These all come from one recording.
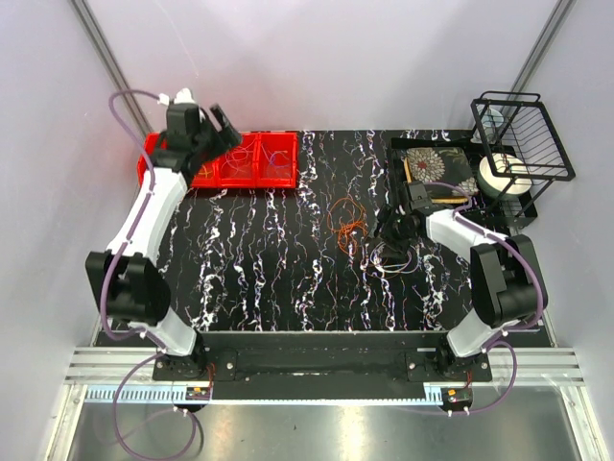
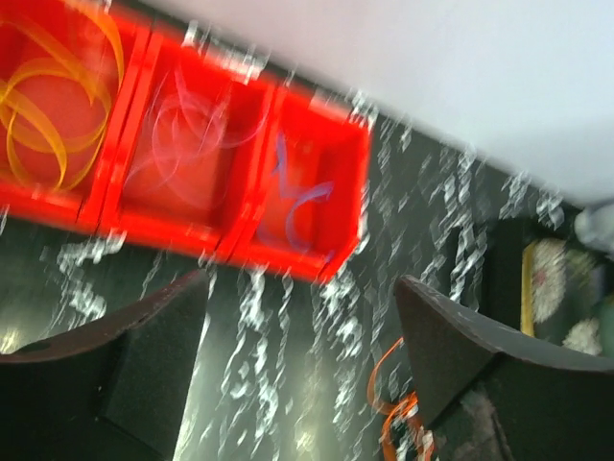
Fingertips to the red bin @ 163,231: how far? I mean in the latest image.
0.234m
